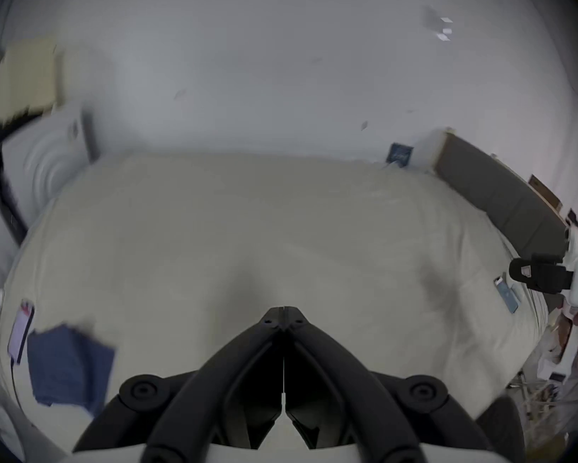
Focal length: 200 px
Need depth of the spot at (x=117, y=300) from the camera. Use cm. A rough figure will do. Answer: 32
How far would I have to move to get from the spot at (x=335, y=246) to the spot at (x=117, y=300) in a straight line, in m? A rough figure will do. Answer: 0.57
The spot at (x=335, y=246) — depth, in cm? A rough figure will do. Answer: 55
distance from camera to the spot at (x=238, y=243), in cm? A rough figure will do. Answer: 52
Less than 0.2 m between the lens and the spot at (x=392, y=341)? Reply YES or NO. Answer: NO
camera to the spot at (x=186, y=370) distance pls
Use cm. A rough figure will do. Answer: 26
